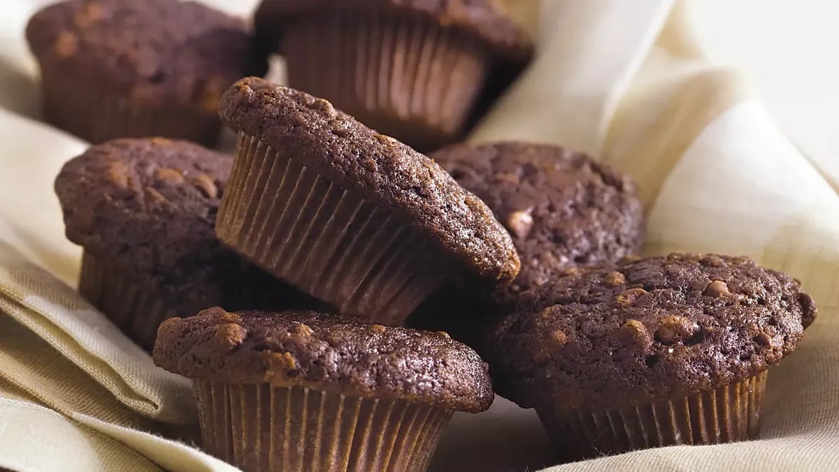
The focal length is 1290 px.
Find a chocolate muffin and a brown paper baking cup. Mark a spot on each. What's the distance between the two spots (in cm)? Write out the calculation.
Chocolate muffin: at (649, 352), depth ~ 29.5 cm
Brown paper baking cup: at (314, 428), depth ~ 29.0 cm
Difference across the image ~ 7.8 cm
Depth difference = 29.5 - 29.0 = 0.5 cm
Distance = sqrt(difference across the image**2 + depth difference**2) = sqrt(7.8**2 + 0.5**2) = 7.8 cm
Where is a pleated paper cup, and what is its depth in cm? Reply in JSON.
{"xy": [326, 237], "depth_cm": 32.1}
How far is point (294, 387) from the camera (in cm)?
28.4
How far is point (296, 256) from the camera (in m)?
0.327
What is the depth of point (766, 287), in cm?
31.6
